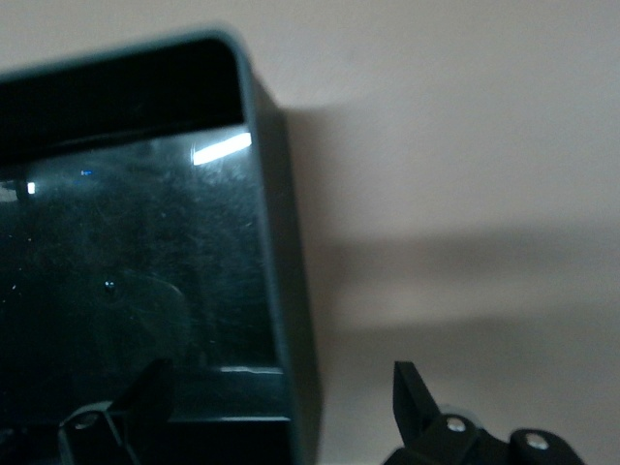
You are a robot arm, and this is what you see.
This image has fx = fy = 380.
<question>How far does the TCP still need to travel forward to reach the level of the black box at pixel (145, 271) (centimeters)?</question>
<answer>Around 10.9 cm forward.</answer>
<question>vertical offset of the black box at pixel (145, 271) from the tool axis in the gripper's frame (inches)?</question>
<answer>For the arm to point straight at the black box at pixel (145, 271), its up/down shift in the gripper frame is 0.8 in up.</answer>
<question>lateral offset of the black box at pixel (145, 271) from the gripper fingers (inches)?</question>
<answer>Roughly 4.3 in to the left for the black box at pixel (145, 271).</answer>
